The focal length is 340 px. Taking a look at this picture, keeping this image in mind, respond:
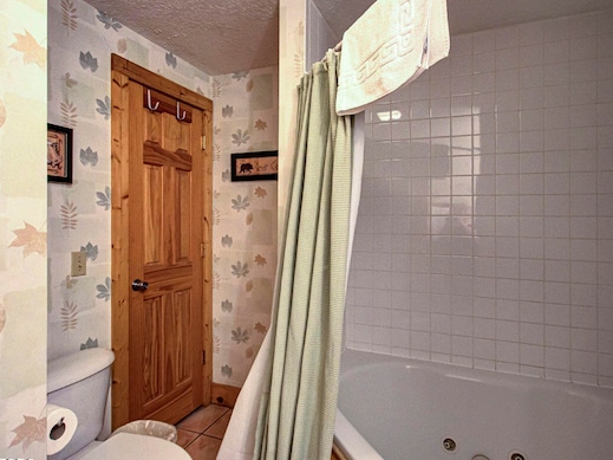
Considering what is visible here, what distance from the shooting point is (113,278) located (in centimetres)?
179

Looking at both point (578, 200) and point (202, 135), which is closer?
point (578, 200)

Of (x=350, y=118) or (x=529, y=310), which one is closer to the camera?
(x=350, y=118)

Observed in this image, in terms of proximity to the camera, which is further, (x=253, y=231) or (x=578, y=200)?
(x=253, y=231)

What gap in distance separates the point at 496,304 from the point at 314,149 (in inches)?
52.0

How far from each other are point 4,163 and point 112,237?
1.13 metres

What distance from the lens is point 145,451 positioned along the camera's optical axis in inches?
51.9

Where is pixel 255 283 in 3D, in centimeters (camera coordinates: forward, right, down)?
(234, -35, 37)

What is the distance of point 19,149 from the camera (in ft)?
2.52

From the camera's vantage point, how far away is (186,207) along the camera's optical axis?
7.39ft

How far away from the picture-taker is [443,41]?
2.87ft

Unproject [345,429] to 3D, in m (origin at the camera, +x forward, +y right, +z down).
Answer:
(1.33, 0.15, 0.79)

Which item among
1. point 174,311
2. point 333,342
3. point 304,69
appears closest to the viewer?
point 333,342

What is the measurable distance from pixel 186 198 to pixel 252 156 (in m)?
0.52

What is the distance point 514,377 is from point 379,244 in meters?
0.97

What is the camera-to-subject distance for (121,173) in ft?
5.95

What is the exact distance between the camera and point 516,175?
1786 millimetres

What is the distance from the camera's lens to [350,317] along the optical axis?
2132mm

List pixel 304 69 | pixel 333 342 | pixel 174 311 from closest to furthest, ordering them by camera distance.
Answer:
1. pixel 333 342
2. pixel 304 69
3. pixel 174 311

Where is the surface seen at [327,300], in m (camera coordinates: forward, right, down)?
(1.24, 0.08, 0.26)

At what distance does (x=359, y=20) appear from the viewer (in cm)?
114

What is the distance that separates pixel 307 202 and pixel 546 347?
148 cm

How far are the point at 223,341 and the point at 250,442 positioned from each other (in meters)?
1.06
